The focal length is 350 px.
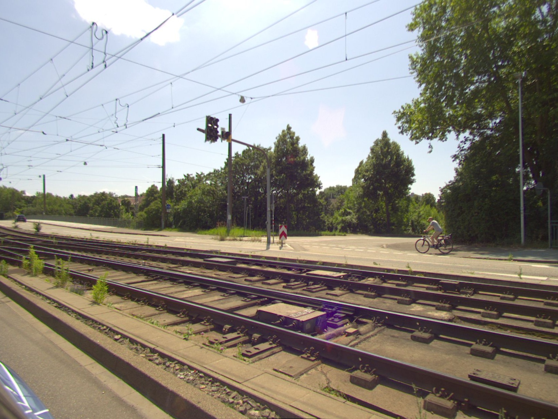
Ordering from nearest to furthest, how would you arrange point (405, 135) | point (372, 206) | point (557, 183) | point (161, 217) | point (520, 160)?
point (557, 183), point (520, 160), point (405, 135), point (161, 217), point (372, 206)

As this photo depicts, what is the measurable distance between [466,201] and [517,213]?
3.88m

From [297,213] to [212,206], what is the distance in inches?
444

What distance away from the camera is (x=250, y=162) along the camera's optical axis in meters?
43.1

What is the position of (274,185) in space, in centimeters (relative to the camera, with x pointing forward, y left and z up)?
(4071, 45, 268)

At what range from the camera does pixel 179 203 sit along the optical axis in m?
49.3

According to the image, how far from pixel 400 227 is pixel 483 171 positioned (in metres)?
24.0

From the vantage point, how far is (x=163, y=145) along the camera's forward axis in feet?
143

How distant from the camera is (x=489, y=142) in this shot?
22.9 meters

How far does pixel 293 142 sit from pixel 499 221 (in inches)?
996

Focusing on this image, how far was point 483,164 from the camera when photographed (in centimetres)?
2089

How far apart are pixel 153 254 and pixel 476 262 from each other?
500 inches

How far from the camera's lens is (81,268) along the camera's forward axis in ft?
34.8

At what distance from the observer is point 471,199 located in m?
20.6

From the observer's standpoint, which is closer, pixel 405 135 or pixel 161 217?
pixel 405 135

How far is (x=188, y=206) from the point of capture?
4094cm

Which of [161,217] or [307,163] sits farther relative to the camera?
[161,217]

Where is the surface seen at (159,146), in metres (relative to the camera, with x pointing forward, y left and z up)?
(43.43, 14.77, 7.59)

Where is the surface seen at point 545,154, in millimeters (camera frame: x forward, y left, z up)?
(19327, -15128, 3042)

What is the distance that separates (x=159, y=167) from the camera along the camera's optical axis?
4343cm

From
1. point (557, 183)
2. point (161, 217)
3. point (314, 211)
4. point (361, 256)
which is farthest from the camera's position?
point (314, 211)

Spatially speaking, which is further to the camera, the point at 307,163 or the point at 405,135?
the point at 307,163

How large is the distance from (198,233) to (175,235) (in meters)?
4.03
